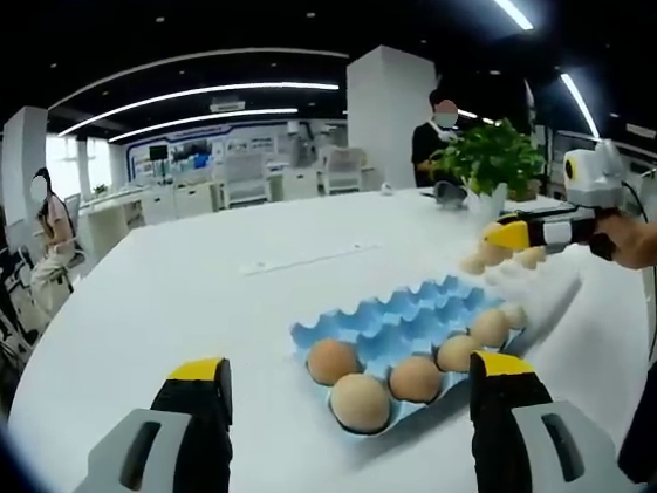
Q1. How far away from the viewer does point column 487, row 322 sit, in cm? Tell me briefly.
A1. Point column 487, row 322 has a depth from the camera of 19.1 cm.

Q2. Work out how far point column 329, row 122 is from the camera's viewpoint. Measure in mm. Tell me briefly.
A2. Measured from the camera, point column 329, row 122 is 5951 mm away.

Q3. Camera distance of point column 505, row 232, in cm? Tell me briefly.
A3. The z-distance from the camera to point column 505, row 232 is 20.9 cm.

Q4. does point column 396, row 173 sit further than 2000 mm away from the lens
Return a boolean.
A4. True

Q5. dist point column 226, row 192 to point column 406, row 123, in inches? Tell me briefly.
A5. The estimated distance from point column 406, row 123 to point column 226, row 192 is 94.9 in.

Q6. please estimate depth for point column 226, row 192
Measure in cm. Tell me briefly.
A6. The camera is separated from point column 226, row 192 by 228.9 cm.

